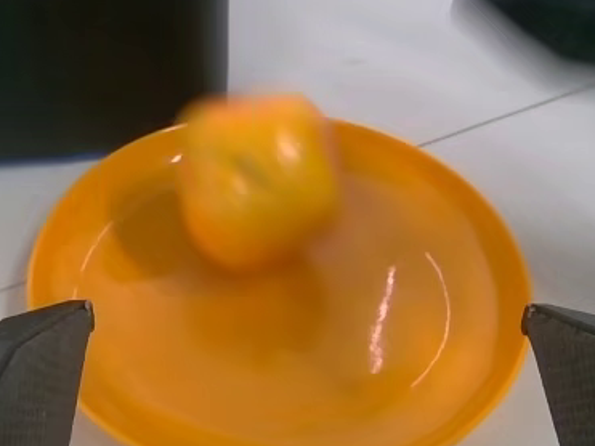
Compared to the plate at 446,350, how much farther from the lens is the surface at 430,215?
Answer:
4.8 cm
Is it the surface at 178,345 or the surface at 488,138 that's closer to the camera?
Answer:
The surface at 178,345
How much further from the lens than the surface at 58,297 is the surface at 156,159?
Answer:
6.1 cm
Compute the depth of the surface at 175,199 in camera coordinates.
Answer:
29.2 cm
Depth to the surface at 344,299, please.
Answer:
26.2 cm
What distance separates the plate at 446,350 from the surface at 156,159?
Answer:
15.6 cm
